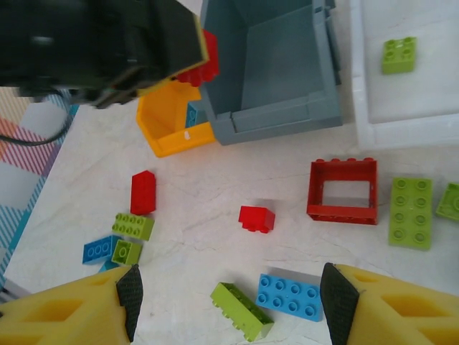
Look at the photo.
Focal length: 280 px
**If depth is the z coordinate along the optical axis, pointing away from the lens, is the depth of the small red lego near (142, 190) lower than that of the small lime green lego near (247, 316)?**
no

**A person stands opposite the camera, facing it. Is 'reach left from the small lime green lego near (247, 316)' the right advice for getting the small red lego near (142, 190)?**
no

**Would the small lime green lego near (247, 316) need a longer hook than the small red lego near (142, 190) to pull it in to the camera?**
no

